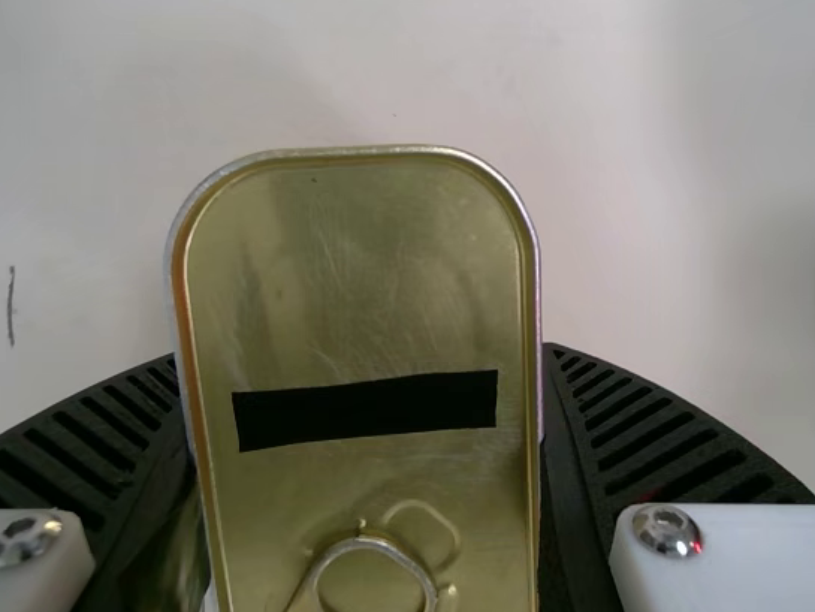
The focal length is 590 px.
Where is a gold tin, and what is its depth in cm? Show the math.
Location: (353, 288)
Endpoints: (187, 409), (539, 409)
Span in the image = 539 - 187 = 352 px
Physical span ≈ 5.7 cm
Distance = focal length · physical span / span in the image = 590 · 5.7 / 352 = 9.6 cm
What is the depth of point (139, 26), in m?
0.157
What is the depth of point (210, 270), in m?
0.090
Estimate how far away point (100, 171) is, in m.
0.162
